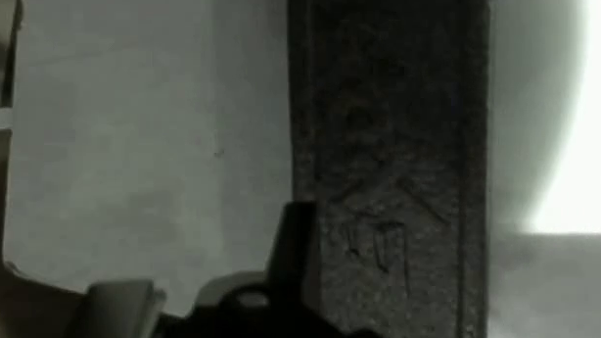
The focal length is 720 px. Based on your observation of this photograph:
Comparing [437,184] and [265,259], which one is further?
[265,259]

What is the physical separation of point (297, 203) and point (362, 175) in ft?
0.111

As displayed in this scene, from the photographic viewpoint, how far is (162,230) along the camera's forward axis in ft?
0.758

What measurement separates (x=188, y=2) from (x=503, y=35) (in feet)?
0.303

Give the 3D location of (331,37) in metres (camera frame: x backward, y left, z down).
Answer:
(-0.176, -0.008, -0.032)

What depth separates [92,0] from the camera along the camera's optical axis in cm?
22.5

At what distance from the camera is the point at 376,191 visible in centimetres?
18.0

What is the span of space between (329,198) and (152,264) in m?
0.076

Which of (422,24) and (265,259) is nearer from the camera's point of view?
(422,24)

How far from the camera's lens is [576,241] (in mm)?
194

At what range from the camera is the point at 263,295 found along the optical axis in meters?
0.116

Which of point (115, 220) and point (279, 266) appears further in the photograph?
point (115, 220)

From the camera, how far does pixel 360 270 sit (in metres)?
0.185

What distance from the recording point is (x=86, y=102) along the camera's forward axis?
231 mm

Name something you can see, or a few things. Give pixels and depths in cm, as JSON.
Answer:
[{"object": "dark oblong block", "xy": [389, 95], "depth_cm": 17.4}, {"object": "white panel", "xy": [124, 134], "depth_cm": 22.9}]

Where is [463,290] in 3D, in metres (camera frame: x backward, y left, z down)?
(-0.178, -0.041, 0.031)

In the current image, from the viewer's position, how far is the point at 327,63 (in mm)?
177

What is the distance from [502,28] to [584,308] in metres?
0.082
